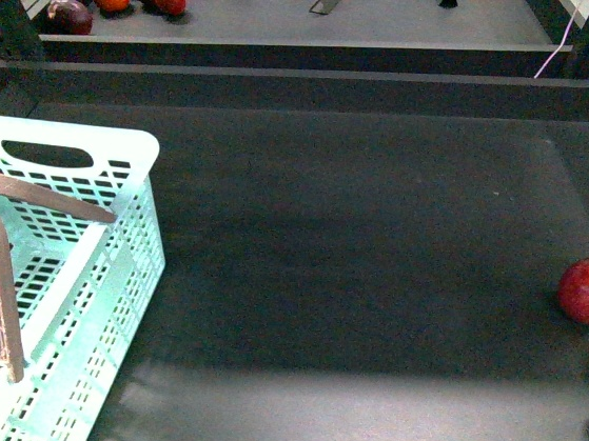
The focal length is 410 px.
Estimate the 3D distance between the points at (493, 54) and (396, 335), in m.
0.952
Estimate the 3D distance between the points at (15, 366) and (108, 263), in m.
0.135
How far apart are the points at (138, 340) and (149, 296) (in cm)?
6.1
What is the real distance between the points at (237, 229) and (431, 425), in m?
0.392
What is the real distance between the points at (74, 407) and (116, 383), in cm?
7.2
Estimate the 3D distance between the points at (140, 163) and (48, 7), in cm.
80.9
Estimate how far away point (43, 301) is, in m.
0.304
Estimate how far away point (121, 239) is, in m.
0.411
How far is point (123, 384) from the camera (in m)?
0.464
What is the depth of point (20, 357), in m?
0.278
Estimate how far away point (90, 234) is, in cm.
34.0
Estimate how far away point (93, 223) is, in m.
0.345
